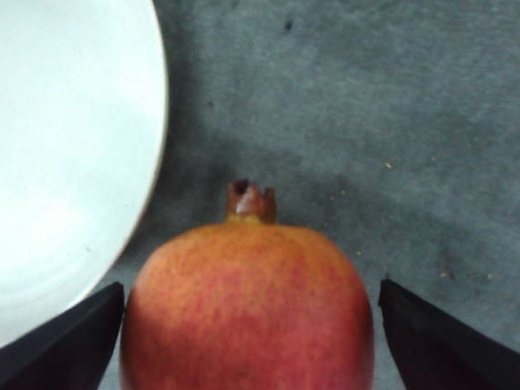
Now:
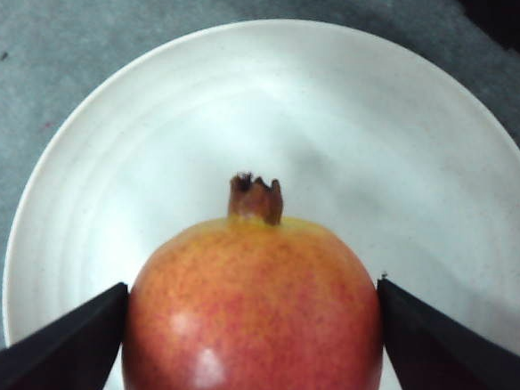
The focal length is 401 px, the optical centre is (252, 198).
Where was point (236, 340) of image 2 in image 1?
moved
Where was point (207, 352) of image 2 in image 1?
moved
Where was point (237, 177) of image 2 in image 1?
moved
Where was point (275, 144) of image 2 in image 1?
out of view
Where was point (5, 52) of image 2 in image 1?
out of view
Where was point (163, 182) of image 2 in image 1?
out of view
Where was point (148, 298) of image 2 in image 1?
moved
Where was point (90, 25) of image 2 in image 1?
out of view
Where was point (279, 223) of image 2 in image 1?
moved
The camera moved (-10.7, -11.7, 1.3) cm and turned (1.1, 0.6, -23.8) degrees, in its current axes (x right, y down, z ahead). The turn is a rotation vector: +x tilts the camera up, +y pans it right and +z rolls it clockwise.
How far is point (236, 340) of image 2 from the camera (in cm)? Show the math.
Same point in image 1: it moved, so can't triangulate
Estimated depth ≈ 8.9 cm
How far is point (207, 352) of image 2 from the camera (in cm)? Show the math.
Same point in image 1: it moved, so can't triangulate
Estimated depth ≈ 8.9 cm
